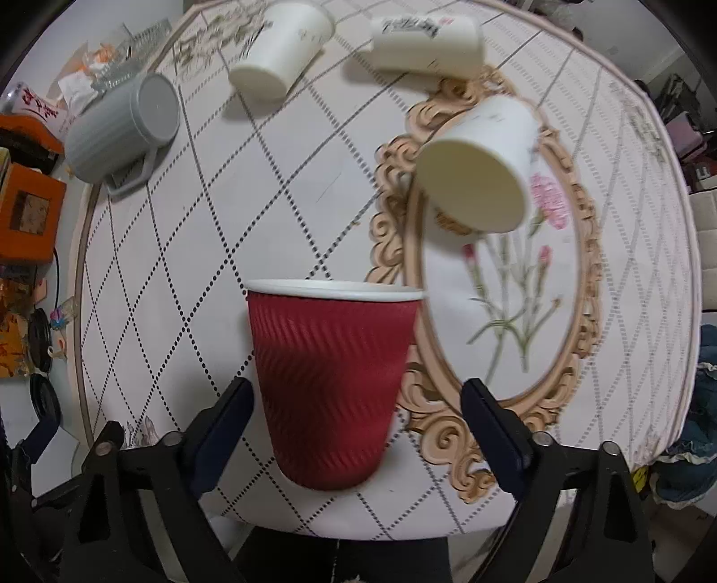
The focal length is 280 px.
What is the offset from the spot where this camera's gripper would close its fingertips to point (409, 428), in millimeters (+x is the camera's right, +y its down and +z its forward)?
(37, 51, 51)

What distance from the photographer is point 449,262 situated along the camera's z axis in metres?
0.181

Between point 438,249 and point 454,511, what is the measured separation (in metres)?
0.217

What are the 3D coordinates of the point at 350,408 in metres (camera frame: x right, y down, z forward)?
(-0.003, 0.041, 0.104)

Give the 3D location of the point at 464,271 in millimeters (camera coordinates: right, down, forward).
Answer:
(75, -23, 181)

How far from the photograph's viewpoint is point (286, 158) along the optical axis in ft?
0.603

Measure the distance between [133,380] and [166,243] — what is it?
12.8cm

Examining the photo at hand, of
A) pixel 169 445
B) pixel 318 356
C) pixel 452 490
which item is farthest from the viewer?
pixel 452 490

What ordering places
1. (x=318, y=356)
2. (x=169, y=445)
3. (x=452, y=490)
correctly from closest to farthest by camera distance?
1. (x=169, y=445)
2. (x=318, y=356)
3. (x=452, y=490)

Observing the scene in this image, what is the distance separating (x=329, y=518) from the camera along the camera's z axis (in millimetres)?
179

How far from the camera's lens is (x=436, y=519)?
17.8 centimetres

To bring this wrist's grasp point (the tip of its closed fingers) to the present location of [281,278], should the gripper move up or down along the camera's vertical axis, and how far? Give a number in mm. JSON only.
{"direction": "up", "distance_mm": 54}

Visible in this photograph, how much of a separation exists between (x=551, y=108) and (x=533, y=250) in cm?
18.2

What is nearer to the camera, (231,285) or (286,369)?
(286,369)

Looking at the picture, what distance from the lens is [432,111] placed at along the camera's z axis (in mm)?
183

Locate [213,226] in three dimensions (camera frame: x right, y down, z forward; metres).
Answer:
(-0.109, -0.060, 0.184)

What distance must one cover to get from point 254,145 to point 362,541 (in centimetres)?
35.1

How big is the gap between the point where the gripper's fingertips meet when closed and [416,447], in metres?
0.095

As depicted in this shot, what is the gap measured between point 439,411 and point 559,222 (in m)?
0.184

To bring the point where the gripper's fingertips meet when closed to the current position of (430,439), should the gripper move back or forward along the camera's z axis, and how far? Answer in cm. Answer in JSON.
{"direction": "forward", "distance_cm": 5.0}

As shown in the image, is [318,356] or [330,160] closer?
[318,356]

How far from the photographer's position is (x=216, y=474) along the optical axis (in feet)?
0.229

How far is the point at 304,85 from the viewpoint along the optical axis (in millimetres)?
184

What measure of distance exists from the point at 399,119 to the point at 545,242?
0.504 feet

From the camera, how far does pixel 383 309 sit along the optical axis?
0.099 m

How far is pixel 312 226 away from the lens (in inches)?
7.20
